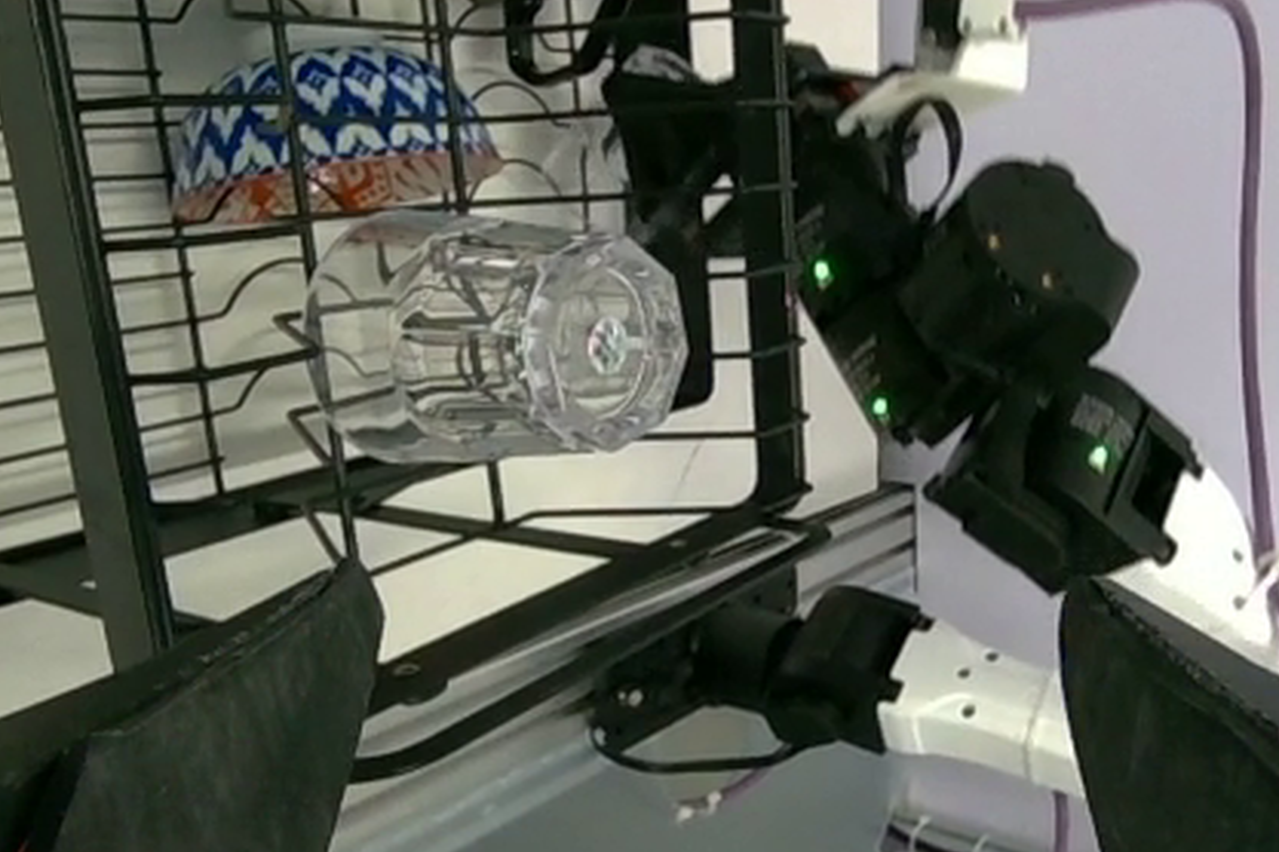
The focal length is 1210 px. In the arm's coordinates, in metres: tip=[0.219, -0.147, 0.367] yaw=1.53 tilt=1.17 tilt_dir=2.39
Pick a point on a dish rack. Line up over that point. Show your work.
Dish rack: at (102, 498)
Where the gripper would land: left of the image
Gap right in the image ≈ -0.011 m (measured in the arm's xy plane; from this camera angle, the point appears right of the landing spot)
Gap up in the image ≈ 0.003 m
Image right, in the arm's axes = (cos(yaw), sin(yaw)) = (cos(1.53), sin(1.53)) = (0.041, 0.999)
Image up, in the arm's axes = (-sin(yaw), cos(yaw)) = (-0.999, 0.041)
Move = gap right × image right + gap up × image up = -0.011 × (0.041, 0.999) + 0.003 × (-0.999, 0.041) = (-0.003, -0.011) m
Target = tip + move = (0.219, -0.147) + (-0.003, -0.011) = (0.216, -0.158) m
Length of the move = √((-0.003)² + (-0.011)²) = 0.011 m
Lined up to begin with (within 0.02 m)? 0.011 < 0.02, so yes
